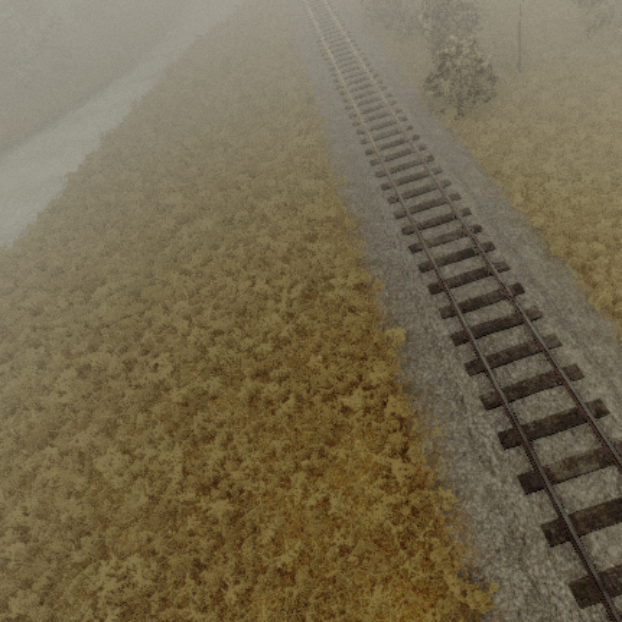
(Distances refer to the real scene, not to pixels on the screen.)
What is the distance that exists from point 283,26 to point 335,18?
536 cm

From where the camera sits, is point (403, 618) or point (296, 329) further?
point (296, 329)

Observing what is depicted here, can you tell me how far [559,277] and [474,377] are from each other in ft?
14.0

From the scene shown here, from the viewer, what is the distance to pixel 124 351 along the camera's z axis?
17104mm

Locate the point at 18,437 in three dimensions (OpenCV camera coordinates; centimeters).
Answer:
(-882, 376, 1597)

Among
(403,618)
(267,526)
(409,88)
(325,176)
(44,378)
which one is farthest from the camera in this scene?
(409,88)

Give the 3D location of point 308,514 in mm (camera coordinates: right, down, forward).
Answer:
(25, 4541, 11067)

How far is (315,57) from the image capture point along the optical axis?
29.6m

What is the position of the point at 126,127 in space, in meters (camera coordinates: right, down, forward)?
(-11.69, -11.95, 30.51)

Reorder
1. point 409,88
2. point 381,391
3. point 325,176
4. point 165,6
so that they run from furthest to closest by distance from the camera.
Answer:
1. point 165,6
2. point 409,88
3. point 325,176
4. point 381,391

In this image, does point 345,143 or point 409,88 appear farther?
point 409,88

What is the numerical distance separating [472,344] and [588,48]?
1938 centimetres

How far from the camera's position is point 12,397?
16.8m

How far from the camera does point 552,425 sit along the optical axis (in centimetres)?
1000

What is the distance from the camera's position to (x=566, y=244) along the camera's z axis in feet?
43.1

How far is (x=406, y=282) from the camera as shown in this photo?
1434 cm

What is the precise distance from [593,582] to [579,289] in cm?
727

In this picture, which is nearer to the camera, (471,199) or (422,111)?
(471,199)

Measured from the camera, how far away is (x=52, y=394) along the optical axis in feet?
52.9

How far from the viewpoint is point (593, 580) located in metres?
8.13

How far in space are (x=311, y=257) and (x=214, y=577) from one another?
10161 mm

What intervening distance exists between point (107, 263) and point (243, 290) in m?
7.57
